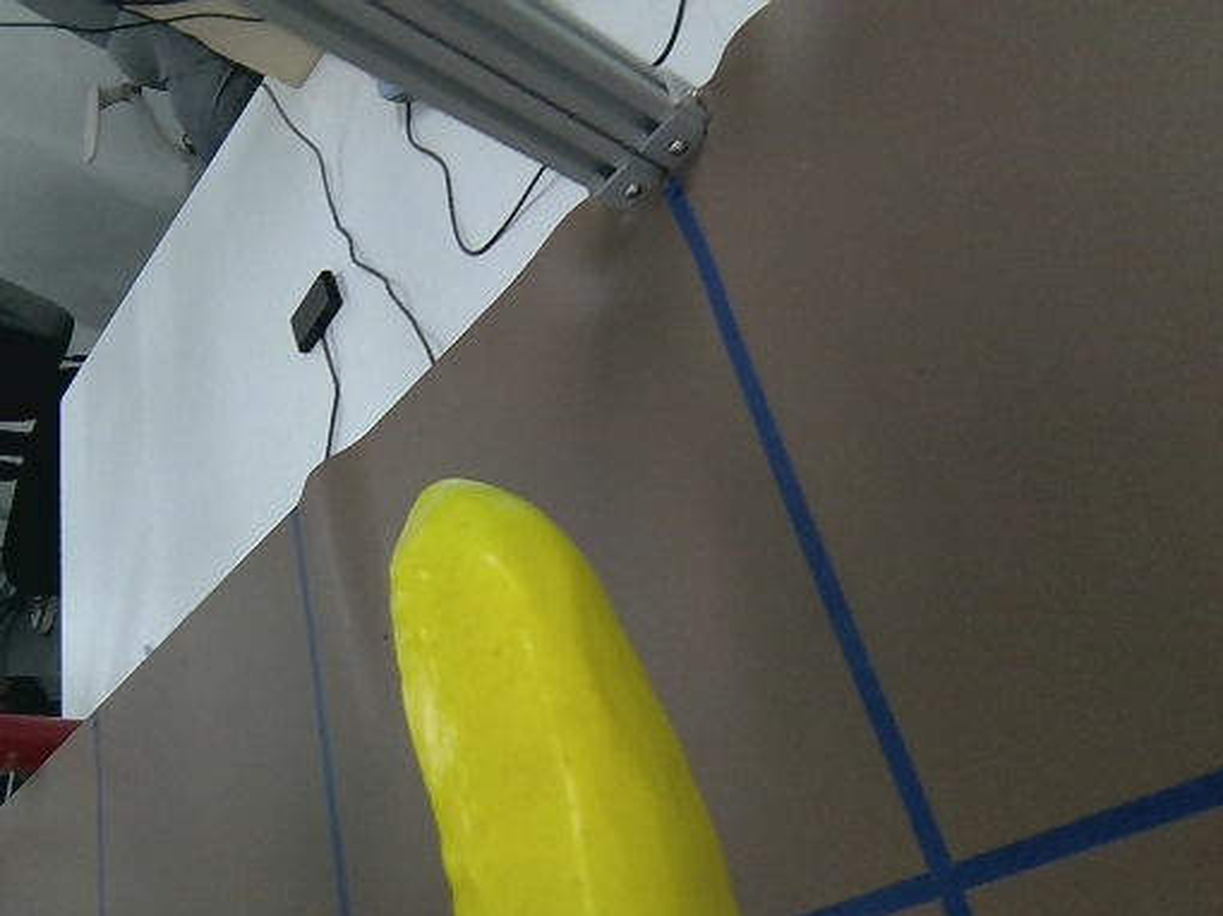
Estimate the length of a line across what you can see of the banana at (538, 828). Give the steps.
Actual size: about 4.0 cm
Endpoints: (442, 846), (702, 799)
Size in the image = sqrt((702 - 442)^2 + (846 - 799)^2) = 264 px
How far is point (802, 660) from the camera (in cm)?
46.4
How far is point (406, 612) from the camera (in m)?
0.193
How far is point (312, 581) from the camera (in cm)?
78.5
